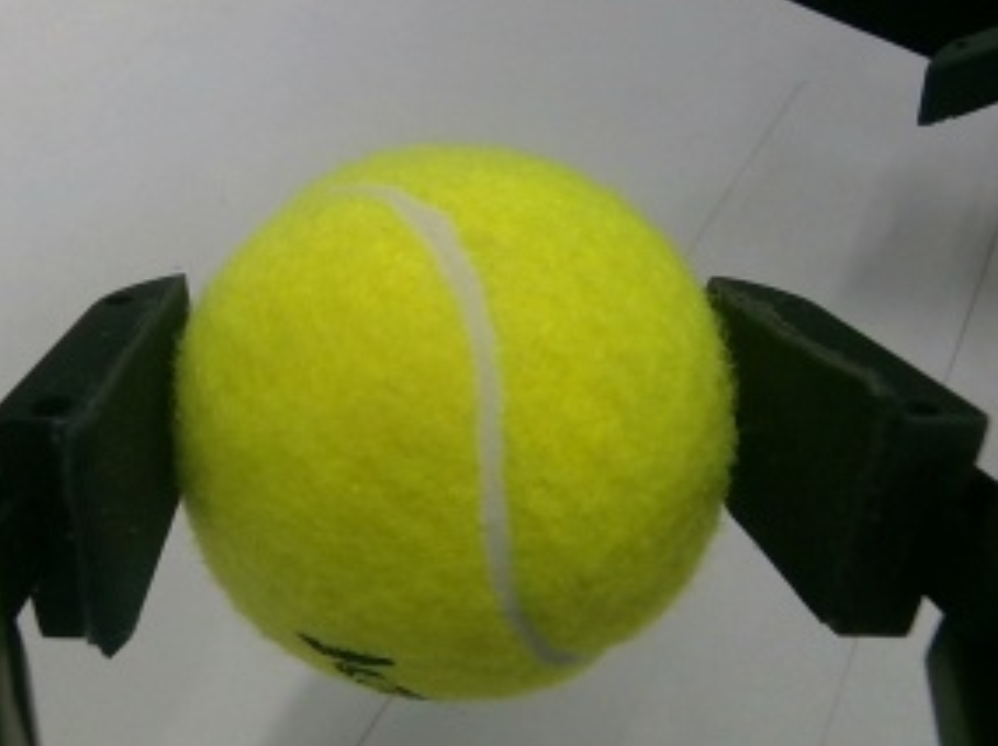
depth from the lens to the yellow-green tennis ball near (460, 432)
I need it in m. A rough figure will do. 0.08 metres, roughly.
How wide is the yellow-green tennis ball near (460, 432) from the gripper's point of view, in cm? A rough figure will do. 7 centimetres or so.
